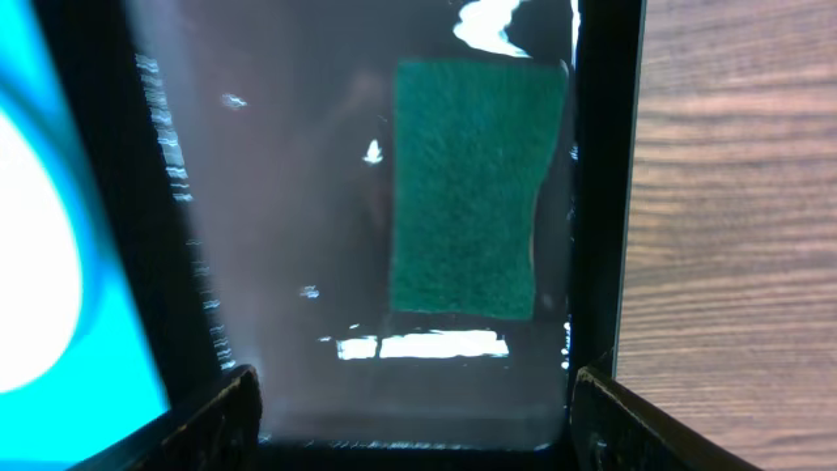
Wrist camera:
1. How far is the green sponge from me, looking through this camera? (in centimetres) Number only.
16.5
2. Need the green sponge's length. (in centimetres) Number only.
10.7
3. What's the actual width across the green sponge? (in centimetres) Number only.
5.8
